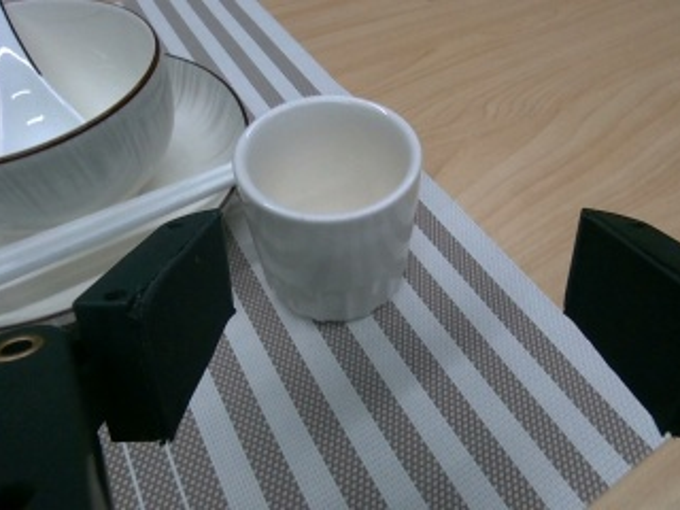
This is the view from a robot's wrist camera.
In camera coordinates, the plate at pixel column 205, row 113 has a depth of 25.6 cm.
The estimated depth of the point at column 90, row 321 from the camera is 7.1 cm.
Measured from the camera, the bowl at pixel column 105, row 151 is 17.0 cm away.
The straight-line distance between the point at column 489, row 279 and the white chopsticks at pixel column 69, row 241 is 17.1 cm.
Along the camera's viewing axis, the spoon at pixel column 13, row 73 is 21.3 cm out.
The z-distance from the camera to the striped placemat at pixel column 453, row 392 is 17.4 cm.
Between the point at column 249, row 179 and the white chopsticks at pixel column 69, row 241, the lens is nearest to the point at column 249, row 179.
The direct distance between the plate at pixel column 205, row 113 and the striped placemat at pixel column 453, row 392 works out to 19.3 cm.
